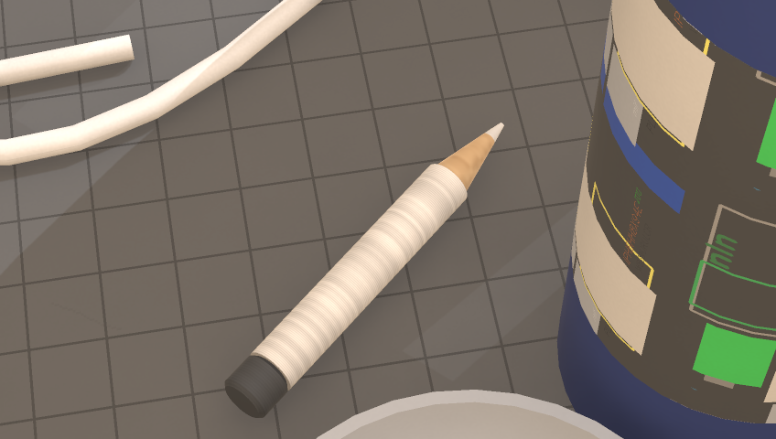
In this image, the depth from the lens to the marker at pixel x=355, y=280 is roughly 16.4 inches.
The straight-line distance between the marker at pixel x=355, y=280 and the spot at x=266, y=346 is 1.0 inches.
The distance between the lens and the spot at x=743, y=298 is 12.8 inches.
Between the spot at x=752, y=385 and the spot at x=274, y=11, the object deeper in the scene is the spot at x=274, y=11.
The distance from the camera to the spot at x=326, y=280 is 16.4 inches.
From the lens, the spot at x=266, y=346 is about 16.0 inches away.
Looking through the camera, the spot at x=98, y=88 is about 18.1 inches away.
